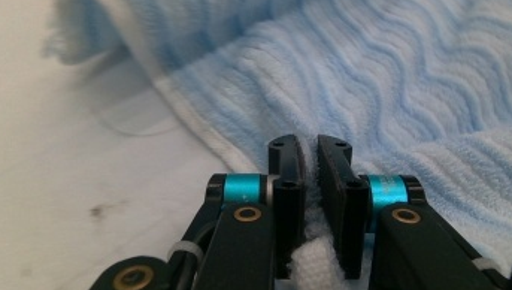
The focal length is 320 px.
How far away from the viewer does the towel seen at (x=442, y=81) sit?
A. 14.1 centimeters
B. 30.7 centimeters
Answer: A
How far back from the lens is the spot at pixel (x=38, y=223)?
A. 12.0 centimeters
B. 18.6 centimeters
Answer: A
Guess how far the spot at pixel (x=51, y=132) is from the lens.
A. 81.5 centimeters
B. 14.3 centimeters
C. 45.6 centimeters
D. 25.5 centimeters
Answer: B
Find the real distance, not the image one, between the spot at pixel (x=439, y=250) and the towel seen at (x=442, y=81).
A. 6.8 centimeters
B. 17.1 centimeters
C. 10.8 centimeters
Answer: C
